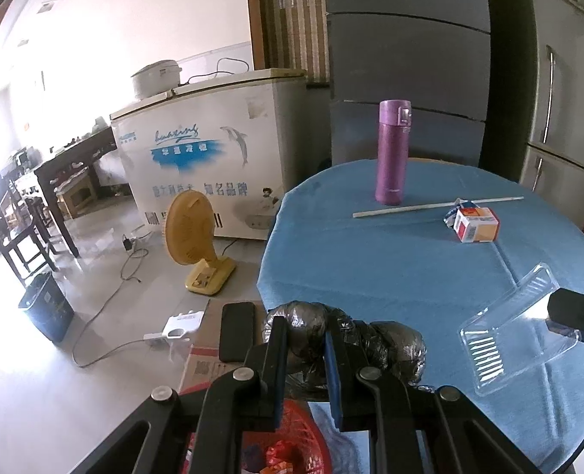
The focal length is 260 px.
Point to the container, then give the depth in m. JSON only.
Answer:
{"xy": [512, 335], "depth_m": 0.245}

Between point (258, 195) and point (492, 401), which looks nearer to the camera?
point (492, 401)

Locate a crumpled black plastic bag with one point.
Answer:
[371,346]

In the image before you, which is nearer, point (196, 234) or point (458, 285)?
point (458, 285)

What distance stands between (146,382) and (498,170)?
1883 millimetres

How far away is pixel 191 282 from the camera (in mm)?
1209

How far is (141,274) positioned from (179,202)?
62.3 centimetres

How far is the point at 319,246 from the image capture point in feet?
1.435

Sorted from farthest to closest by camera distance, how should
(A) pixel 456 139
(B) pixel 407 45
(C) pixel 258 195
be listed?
(C) pixel 258 195 → (A) pixel 456 139 → (B) pixel 407 45

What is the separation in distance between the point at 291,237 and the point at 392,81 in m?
0.692

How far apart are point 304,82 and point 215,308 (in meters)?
1.272

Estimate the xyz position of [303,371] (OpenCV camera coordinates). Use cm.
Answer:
(0.5, 6.4, 11.4)

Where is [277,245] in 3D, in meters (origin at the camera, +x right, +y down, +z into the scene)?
(-0.025, 0.014, 0.441)

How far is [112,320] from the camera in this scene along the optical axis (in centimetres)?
108.4

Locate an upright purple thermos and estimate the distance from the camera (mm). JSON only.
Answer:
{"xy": [392, 152], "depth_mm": 477}

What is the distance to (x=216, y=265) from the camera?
4.175 ft

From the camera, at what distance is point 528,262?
350 mm

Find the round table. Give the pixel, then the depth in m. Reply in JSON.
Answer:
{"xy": [388, 270], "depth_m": 0.377}

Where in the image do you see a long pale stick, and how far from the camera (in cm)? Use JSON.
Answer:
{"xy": [437, 205], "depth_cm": 52.5}

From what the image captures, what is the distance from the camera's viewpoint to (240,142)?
1.113 m

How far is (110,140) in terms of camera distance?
179.3 cm

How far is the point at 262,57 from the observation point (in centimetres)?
139.4
